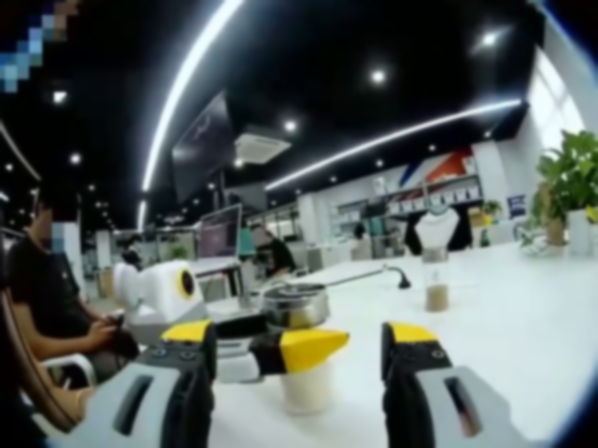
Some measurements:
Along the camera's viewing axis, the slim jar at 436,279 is 0.3m out.
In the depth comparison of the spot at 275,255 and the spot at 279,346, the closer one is the spot at 279,346.
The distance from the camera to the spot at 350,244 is 3.9m.
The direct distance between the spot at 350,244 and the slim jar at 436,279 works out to 3.6m.
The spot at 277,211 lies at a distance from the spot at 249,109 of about 3.7m.
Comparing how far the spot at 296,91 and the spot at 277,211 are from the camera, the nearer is the spot at 296,91.
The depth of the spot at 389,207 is 5.2m.
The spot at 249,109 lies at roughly 2.7m from the camera.
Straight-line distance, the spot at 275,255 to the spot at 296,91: 2.2m.
